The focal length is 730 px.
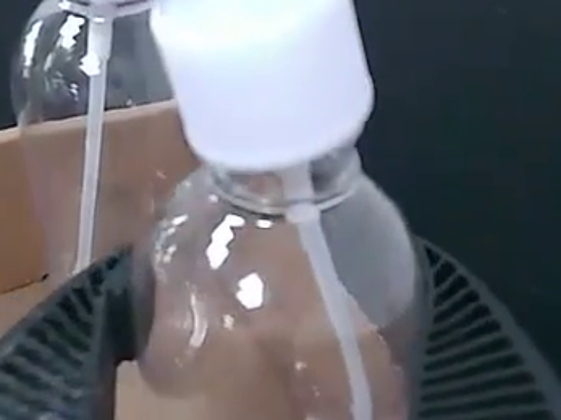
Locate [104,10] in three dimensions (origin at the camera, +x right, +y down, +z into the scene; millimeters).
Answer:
(-33, -37, 133)

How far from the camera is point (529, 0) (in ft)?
1.097

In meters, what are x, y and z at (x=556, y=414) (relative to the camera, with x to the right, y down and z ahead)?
(0.033, 0.025, 0.094)

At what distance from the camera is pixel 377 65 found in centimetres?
29.7

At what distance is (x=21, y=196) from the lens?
192mm

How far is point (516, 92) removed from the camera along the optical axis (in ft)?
0.955

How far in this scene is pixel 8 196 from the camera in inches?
7.49

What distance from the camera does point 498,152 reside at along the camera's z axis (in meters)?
0.268

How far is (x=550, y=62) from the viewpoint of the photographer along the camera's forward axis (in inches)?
12.01

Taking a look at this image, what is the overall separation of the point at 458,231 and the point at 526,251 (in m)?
0.021

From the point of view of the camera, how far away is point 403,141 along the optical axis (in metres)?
0.268

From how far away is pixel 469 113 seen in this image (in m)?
0.281

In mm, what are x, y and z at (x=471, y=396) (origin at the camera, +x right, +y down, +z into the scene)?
(24, 23, 96)

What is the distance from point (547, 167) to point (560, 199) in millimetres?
15

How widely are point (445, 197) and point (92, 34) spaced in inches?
5.84
